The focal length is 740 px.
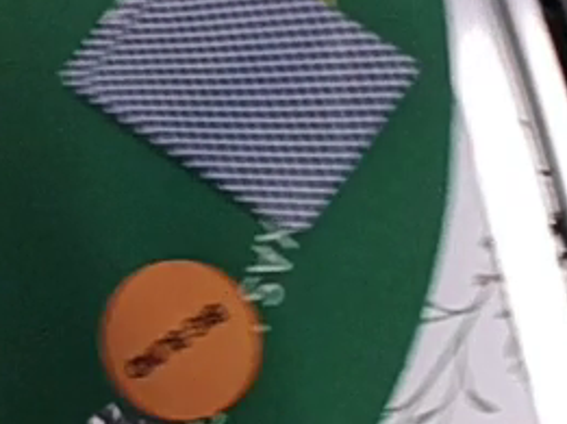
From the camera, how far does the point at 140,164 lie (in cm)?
22.7

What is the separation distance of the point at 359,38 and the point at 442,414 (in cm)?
11.3

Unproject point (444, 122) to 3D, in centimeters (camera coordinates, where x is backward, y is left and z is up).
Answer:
(-21.3, -4.7, 2.6)

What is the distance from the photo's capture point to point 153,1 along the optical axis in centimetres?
23.0

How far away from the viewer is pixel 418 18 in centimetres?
21.7

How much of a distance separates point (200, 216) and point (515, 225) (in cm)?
9.5

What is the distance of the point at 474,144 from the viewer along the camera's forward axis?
0.700ft

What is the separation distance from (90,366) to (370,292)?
91 millimetres

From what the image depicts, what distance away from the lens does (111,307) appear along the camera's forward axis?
0.730 feet

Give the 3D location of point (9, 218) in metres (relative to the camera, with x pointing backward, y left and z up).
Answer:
(-0.234, 0.090, -0.001)

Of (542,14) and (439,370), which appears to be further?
(542,14)

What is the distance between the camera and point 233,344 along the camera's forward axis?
0.708 feet

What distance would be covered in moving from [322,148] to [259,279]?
4.3 centimetres

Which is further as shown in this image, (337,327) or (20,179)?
(20,179)

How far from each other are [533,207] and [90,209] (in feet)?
0.452

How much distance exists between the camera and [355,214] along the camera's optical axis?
0.707ft

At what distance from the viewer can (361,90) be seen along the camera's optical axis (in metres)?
0.215

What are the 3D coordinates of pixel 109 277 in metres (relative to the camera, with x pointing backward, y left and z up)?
(-0.226, 0.054, -0.020)

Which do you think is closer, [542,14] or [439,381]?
[439,381]

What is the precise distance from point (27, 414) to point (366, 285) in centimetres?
11.8

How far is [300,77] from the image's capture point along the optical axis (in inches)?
8.61
